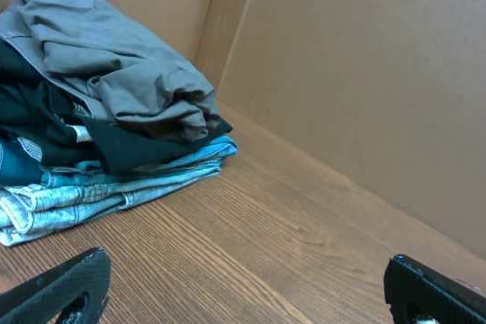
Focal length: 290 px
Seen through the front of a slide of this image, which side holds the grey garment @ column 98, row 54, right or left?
left
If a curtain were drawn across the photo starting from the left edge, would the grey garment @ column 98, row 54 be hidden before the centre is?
yes
